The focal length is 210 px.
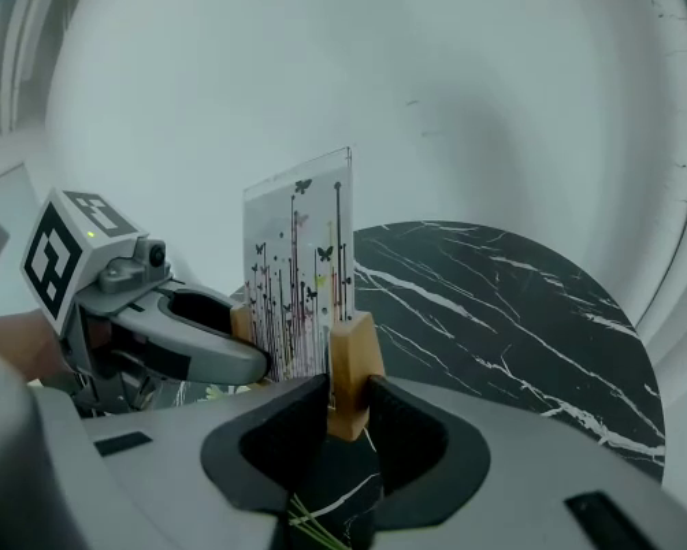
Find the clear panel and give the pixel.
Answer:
(297, 262)

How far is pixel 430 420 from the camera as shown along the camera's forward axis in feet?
0.20

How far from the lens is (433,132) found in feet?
1.29

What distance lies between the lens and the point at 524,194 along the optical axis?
0.39 metres

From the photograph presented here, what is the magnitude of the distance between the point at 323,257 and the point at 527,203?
57.6 centimetres

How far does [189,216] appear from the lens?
792 mm

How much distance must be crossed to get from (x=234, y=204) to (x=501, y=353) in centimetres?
82.1

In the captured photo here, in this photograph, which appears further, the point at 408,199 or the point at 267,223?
the point at 408,199

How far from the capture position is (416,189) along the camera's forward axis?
48.1cm

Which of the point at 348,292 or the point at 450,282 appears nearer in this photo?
the point at 348,292

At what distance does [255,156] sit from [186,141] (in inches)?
13.21

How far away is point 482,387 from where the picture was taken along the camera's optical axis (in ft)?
0.55

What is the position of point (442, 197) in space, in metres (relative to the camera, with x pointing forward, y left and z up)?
(0.471, -0.248, 0.196)

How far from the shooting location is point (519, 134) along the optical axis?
0.32 metres

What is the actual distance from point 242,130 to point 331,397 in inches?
27.82

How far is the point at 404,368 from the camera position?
21.8 cm

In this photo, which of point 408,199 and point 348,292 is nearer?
point 348,292

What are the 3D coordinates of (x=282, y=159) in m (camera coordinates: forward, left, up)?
(0.538, 0.175, 0.331)
